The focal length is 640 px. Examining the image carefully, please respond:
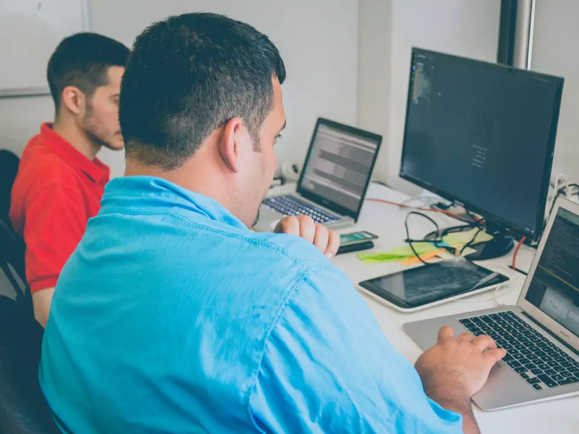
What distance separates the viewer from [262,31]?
2.36 m

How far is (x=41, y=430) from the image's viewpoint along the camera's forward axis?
0.77 m

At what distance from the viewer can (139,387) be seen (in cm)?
75

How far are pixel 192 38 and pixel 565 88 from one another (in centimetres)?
147

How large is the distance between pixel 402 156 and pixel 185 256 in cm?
136

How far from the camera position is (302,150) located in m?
2.58

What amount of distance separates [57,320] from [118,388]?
0.18 m

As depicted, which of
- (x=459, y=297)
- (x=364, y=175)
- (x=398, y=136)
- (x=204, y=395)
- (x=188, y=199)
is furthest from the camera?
(x=398, y=136)

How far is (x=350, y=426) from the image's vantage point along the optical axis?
2.50ft

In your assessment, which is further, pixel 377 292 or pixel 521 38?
pixel 521 38

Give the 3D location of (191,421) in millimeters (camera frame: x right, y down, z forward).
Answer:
(-113, 236, 735)

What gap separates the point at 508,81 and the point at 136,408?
3.92 feet

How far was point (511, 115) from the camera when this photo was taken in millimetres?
1549

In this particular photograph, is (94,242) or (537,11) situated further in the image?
(537,11)

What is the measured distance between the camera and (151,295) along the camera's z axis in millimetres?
761

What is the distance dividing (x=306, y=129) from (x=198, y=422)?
1.93 m

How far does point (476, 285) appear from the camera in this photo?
153cm

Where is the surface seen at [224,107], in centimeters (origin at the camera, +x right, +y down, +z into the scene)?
(-10, -16, 94)

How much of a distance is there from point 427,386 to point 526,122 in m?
0.73

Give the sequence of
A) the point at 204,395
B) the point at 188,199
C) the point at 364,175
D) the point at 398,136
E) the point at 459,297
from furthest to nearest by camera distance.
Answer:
the point at 398,136 > the point at 364,175 > the point at 459,297 > the point at 188,199 > the point at 204,395

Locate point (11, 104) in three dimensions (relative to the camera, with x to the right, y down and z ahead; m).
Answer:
(-0.88, -0.36, 2.07)

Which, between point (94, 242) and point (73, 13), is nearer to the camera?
point (94, 242)

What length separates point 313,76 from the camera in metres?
2.53
